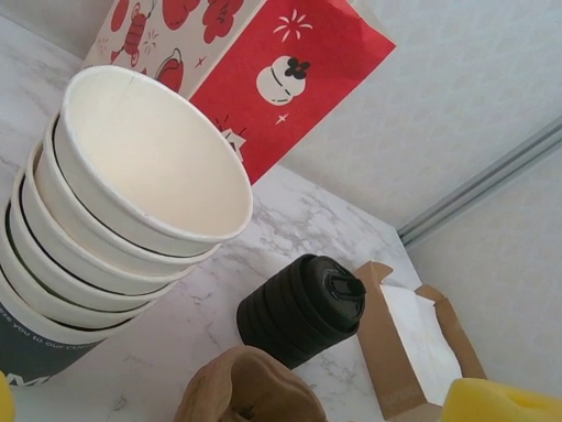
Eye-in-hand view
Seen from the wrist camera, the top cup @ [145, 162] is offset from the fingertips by 4.2 cm to the left.
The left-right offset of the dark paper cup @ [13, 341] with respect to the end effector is 11.0 cm to the left.
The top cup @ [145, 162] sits 21.4 cm from the camera.
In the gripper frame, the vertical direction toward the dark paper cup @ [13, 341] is down.
